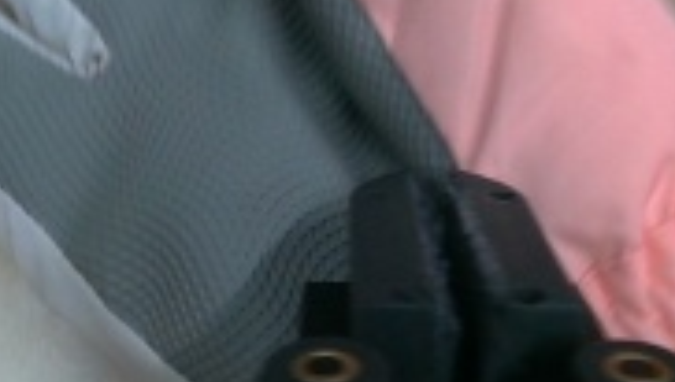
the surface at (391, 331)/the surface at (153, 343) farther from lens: the surface at (153, 343)
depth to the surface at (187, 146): 11.0 cm
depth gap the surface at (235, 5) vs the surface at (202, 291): 2.6 cm
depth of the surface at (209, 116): 11.3 cm
